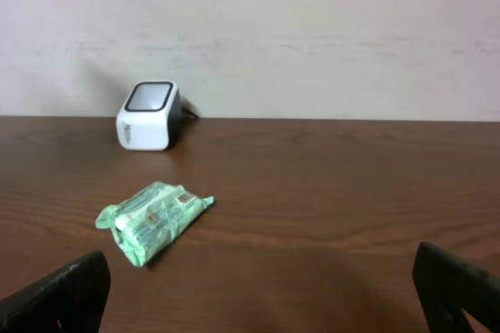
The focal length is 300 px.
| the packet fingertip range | 23.8 cm. |
